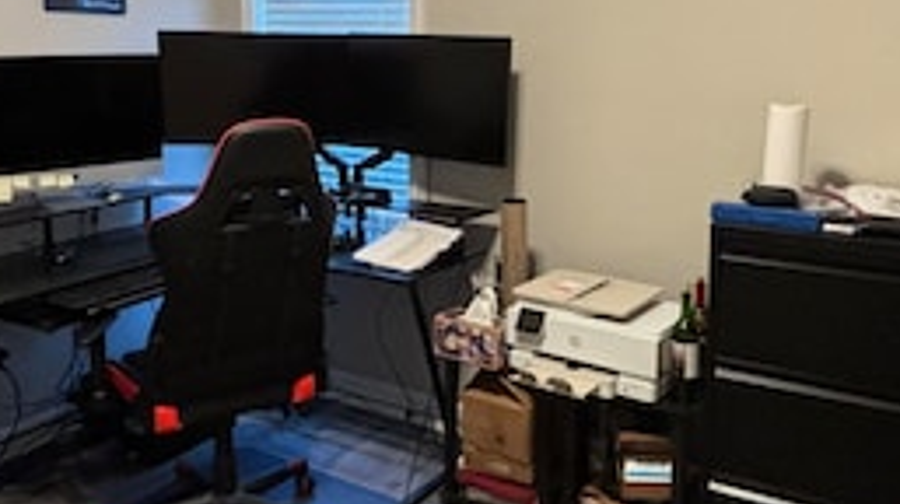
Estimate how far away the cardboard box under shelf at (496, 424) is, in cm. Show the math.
Edge pixels: (496, 379), (496, 477)
True size ≈ 29.5 cm
Size in pixels = 477 - 379 = 98 px
Focal length ≈ 910 px
Distance from the camera = focal length * true size / size in pixels = 910 * 29.5 / 98 = 273.9 cm
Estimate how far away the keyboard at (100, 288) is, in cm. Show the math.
Edge pixels: (49, 306), (157, 271)
True size ≈ 32.6 cm
Size in pixels = sqrt((157 - 49)^2 + (306 - 271)^2) = 114 px
Distance from the camera = focal length * true size / size in pixels = 910 * 32.6 / 114 = 260.2 cm
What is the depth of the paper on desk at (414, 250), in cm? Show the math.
Edge pixels: (352, 258), (462, 234)
True size ≈ 36.1 cm
Size in pixels = sqrt((462 - 352)^2 + (258 - 234)^2) = 113 px
Distance from the camera = focal length * true size / size in pixels = 910 * 36.1 / 113 = 290.7 cm
